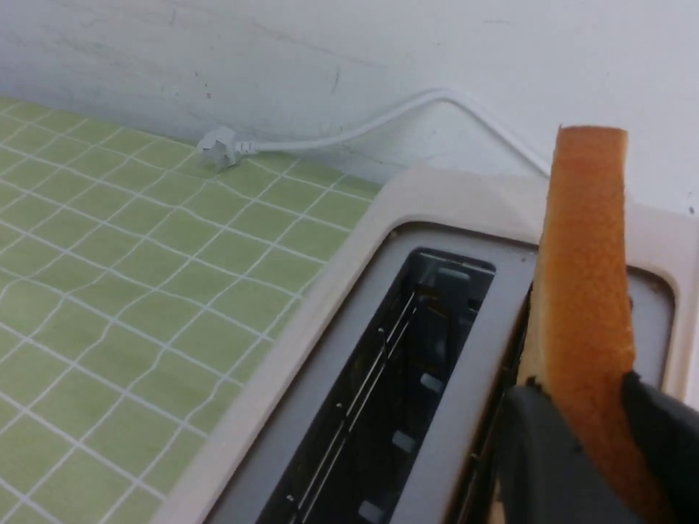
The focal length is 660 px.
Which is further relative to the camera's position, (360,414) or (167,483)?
(167,483)

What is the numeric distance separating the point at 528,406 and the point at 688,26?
34.6 centimetres

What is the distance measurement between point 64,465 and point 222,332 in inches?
4.96

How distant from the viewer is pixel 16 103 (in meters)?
0.756

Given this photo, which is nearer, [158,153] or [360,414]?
[360,414]

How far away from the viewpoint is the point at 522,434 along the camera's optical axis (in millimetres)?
94

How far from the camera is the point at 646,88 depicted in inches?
15.89

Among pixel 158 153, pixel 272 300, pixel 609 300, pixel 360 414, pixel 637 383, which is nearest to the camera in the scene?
pixel 637 383

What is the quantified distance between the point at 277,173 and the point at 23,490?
12.91 inches

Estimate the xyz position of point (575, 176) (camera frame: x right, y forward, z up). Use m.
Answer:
(0.054, 0.162, 0.021)

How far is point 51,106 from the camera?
751 millimetres

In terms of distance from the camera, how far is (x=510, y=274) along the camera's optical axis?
0.731ft

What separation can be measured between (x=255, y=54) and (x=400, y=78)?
130 mm

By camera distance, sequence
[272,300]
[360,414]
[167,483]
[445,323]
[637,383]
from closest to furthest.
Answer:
[637,383] → [360,414] → [445,323] → [167,483] → [272,300]

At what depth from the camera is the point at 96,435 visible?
39.1 centimetres

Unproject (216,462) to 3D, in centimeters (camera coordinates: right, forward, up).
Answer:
(-3.7, 18.0, -5.5)

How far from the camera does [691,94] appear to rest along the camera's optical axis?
0.394 meters

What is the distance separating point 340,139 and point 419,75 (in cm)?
9.6

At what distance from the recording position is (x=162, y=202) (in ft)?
1.876

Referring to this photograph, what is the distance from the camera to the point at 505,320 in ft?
0.688

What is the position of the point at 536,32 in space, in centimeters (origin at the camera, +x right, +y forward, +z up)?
(11.3, 41.1, 14.0)

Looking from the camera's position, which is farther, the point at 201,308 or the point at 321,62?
the point at 321,62

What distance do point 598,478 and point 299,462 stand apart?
0.372 feet
